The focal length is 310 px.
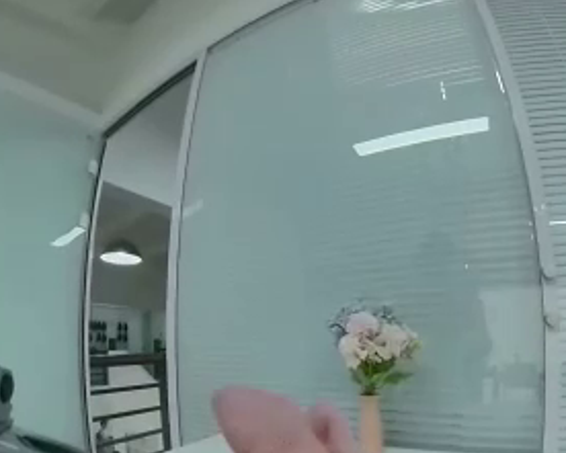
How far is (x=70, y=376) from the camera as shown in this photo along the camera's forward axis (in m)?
1.399

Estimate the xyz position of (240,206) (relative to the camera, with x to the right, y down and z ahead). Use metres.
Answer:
(-0.131, -0.066, 1.015)

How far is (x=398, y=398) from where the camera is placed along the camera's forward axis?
559 mm

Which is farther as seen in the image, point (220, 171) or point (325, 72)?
point (220, 171)

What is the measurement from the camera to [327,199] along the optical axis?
835 millimetres

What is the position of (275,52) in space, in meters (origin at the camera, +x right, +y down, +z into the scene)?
(-0.040, -0.659, 1.190)

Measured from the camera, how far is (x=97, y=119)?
6.552ft

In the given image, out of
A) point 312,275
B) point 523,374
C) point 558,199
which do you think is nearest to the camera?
point 523,374

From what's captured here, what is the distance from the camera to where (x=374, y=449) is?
18.45 inches

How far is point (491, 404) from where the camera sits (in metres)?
0.450

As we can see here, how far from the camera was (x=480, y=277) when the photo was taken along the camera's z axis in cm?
55.7

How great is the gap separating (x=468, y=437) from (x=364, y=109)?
2.827ft

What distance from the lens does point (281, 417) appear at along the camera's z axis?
109 mm

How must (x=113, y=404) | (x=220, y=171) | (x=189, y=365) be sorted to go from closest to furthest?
(x=189, y=365) < (x=220, y=171) < (x=113, y=404)

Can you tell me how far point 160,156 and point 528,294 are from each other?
79.82 inches

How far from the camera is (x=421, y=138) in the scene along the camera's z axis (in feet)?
2.425

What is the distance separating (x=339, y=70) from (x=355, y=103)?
160 millimetres

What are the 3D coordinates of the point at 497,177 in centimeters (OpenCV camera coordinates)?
(45.4, -13.6, 60.4)

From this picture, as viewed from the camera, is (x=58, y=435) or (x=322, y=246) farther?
(x=58, y=435)

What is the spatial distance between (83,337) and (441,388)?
1.789 metres

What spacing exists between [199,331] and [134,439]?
5.050ft

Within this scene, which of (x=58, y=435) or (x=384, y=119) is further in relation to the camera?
(x=58, y=435)

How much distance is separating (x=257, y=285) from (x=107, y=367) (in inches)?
67.18
